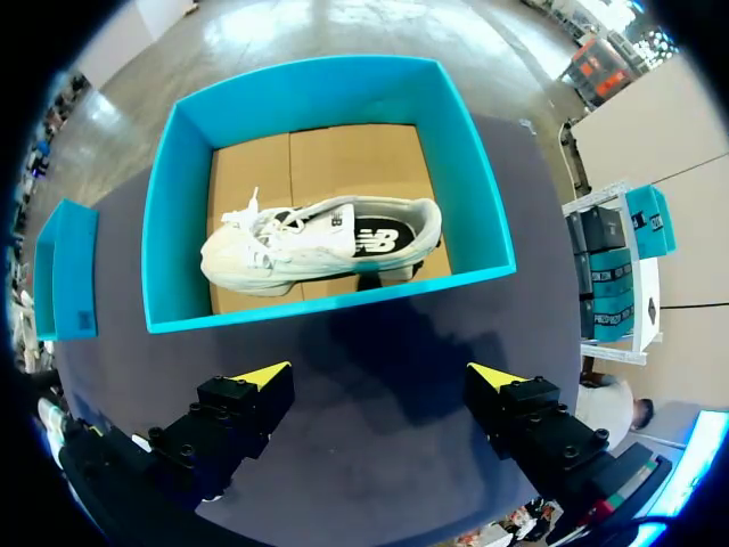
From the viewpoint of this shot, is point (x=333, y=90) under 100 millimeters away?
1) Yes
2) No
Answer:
2) No
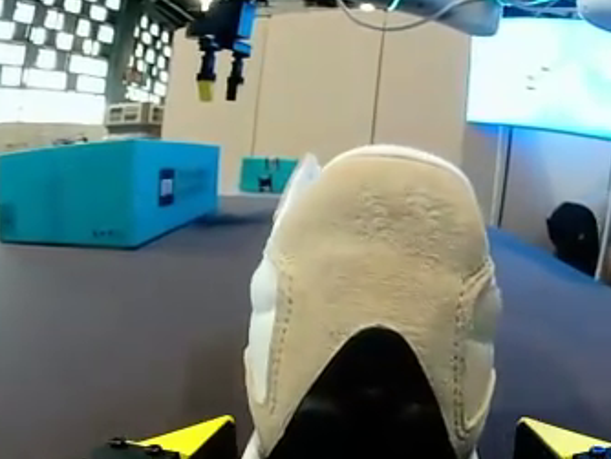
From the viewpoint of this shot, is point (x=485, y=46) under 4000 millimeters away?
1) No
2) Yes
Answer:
2) Yes
